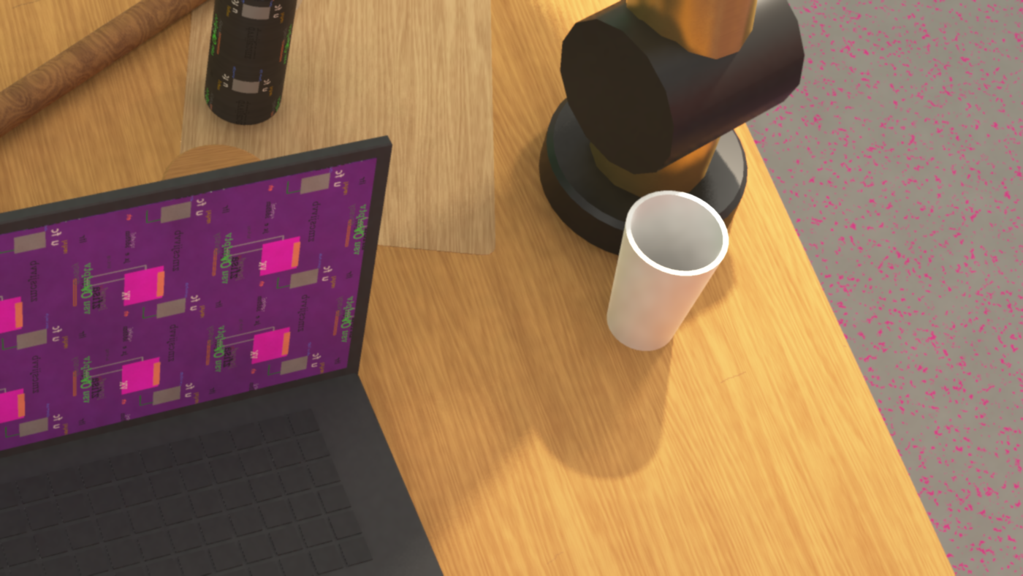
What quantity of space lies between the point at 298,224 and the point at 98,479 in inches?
8.04

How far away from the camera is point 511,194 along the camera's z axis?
1.559 metres

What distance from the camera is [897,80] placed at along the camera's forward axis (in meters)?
2.708

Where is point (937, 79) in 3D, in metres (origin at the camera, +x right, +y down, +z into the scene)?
(0.513, -0.251, 2.722)

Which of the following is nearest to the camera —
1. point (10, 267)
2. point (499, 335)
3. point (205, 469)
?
point (10, 267)

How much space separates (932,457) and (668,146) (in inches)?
41.55

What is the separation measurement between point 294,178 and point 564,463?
11.33 inches

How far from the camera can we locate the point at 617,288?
4.823 ft

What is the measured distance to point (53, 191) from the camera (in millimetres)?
1489

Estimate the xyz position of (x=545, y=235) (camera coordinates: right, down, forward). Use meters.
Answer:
(0.023, -0.036, 1.544)

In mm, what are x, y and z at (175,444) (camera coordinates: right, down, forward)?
(-205, 96, 1380)

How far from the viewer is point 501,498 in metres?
1.416

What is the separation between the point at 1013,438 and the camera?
7.970ft

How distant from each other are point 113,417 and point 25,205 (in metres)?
0.189

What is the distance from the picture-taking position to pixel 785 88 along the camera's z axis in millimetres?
1486

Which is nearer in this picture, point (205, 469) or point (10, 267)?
point (10, 267)

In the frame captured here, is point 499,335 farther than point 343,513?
Yes

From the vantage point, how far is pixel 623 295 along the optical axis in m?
1.465

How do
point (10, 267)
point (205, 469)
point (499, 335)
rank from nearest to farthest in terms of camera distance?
point (10, 267)
point (205, 469)
point (499, 335)

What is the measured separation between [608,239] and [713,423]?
5.82 inches

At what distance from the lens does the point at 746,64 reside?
1.447m

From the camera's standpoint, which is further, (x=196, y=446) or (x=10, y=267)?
(x=196, y=446)

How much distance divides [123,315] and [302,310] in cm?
11.6
